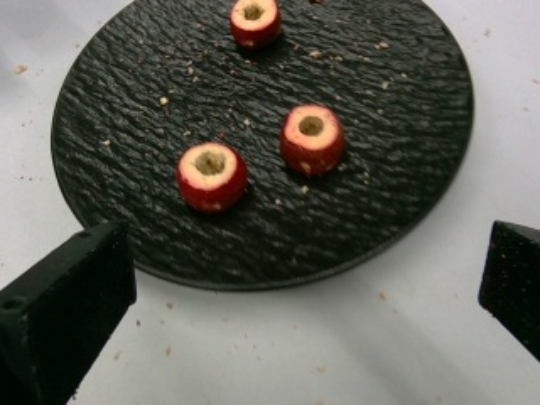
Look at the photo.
Q1. How wide is the red fruit slice @ (211, 172), so I know how far to open the claw? I need it in inches. Leave out the unit.
A1. 1.2

Q2. Estimate depth: the black plate. I need it in inches. Leave out the unit.
A2. 6.1

Q3. Please tell me the depth of the red fruit slice @ (211, 172) as seen from the camera. I need it in inches. Leave out the unit.
A3. 6.3

